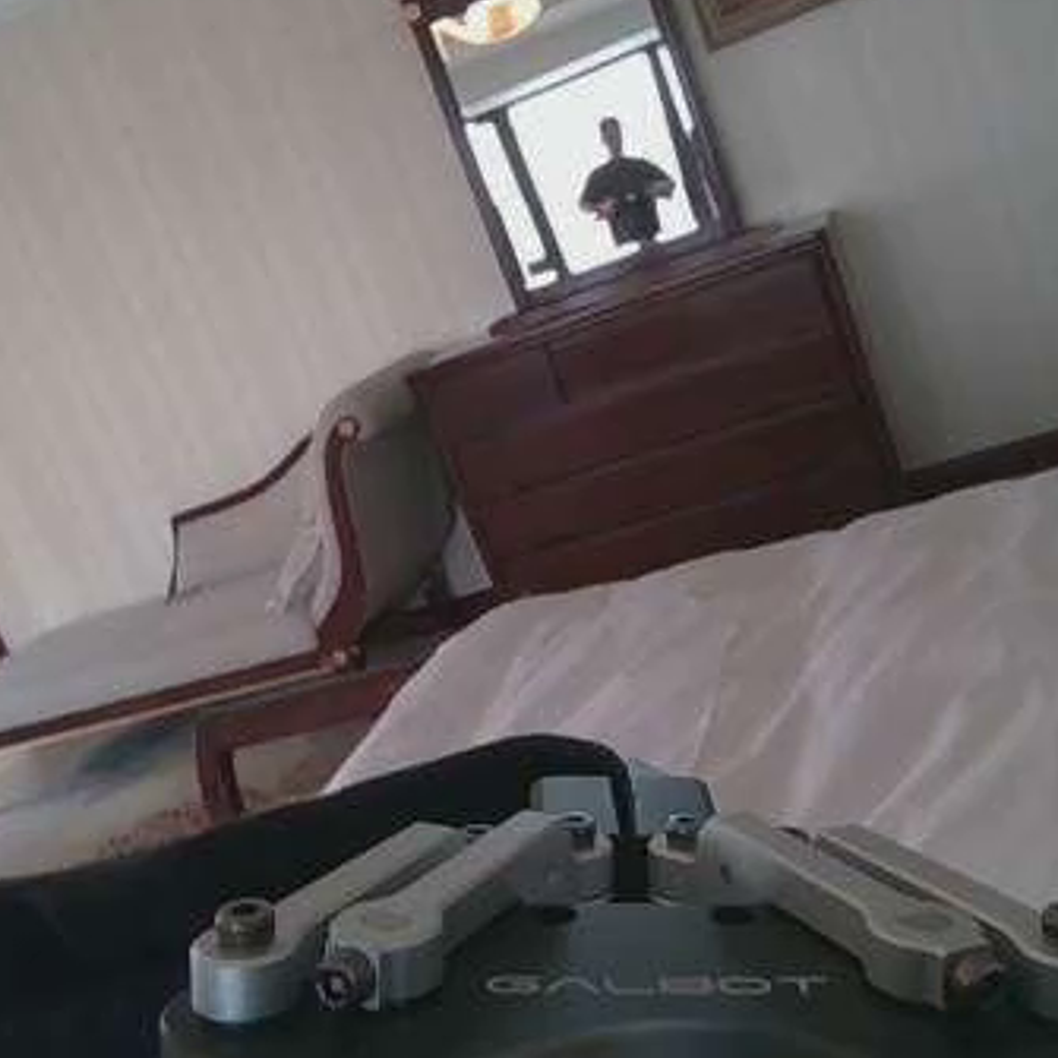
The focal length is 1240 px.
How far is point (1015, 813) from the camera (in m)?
0.90
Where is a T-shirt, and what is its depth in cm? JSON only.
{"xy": [620, 181], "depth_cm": 340.8}
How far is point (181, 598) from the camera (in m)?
3.95
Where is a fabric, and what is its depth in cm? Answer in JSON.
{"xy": [159, 645], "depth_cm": 352.0}
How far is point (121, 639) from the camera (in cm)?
376.4
